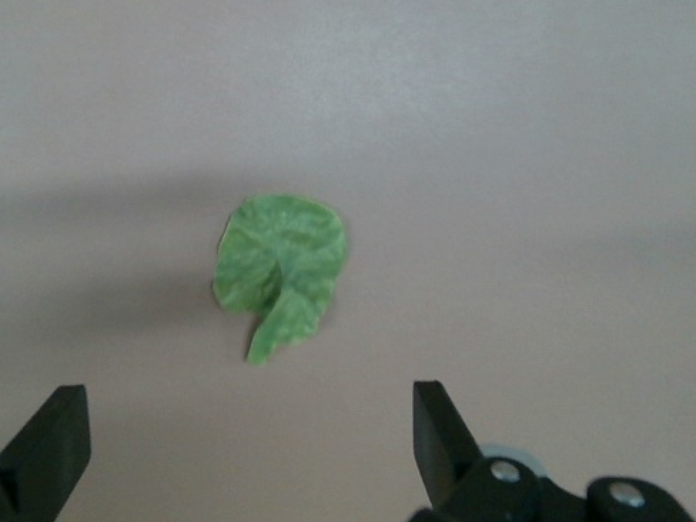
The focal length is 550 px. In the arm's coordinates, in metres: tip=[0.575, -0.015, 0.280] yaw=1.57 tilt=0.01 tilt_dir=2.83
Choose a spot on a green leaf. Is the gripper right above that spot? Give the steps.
Green leaf: at (283, 247)
Going straight down, the gripper lands at: (270, 228)
Offset right in the image ≈ 0.009 m
Offset up in the image ≈ -0.015 m
Image right, in the arm's axes = (cos(yaw), sin(yaw)) = (cos(1.57), sin(1.57)) = (0.001, 1.000)
Image up, in the arm's axes = (-sin(yaw), cos(yaw)) = (-1.000, 0.001)
Move = offset right × image right + offset up × image up = 0.009 × (0.001, 1.000) + (-0.015) × (-1.000, 0.001) = (0.015, 0.009) m
New position = tip + move = (0.575, -0.015) + (0.015, 0.009) = (0.590, -0.006) m
Distance to move = √(0.015² + 0.009²) = 0.017 m
Lined up (within 0.02 m)? 0.017 < 0.02, so yes
